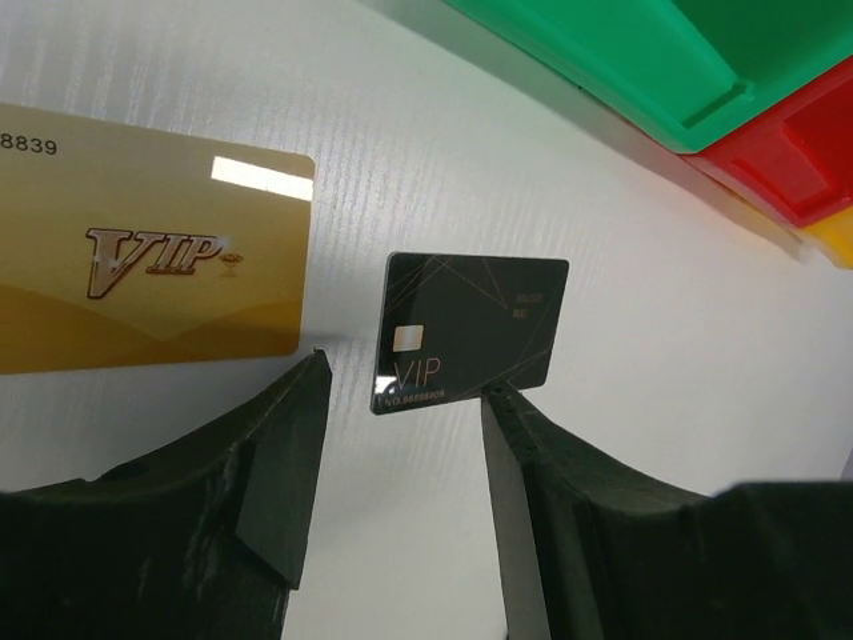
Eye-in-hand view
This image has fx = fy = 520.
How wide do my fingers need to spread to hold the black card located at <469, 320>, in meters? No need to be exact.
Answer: 0.05 m
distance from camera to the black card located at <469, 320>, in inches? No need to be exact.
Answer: 7 in
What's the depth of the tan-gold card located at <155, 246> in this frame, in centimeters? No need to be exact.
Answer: 12 cm
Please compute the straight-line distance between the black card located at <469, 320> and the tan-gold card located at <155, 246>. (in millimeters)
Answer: 103 mm
